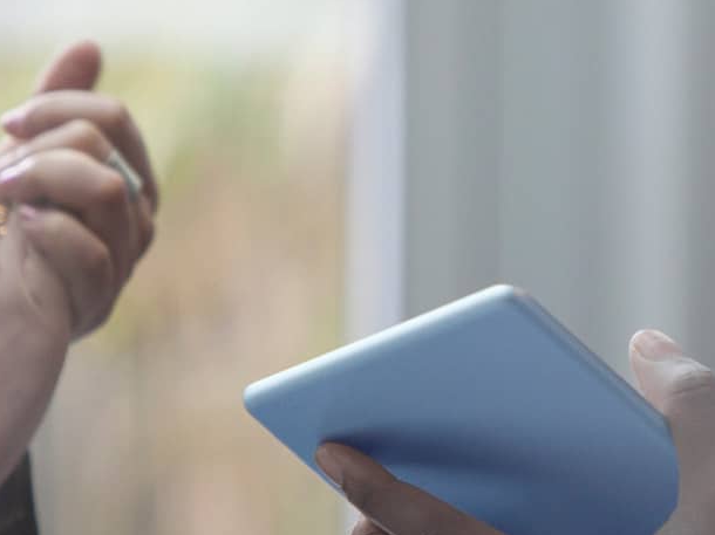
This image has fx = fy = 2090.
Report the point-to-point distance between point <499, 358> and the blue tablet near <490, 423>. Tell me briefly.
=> Somewhere around 49 millimeters.
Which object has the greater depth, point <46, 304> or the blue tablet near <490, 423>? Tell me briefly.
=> Point <46, 304>.
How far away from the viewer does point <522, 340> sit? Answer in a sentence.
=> The depth is 762 millimeters.
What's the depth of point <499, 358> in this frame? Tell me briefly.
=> Maybe 775 millimeters.
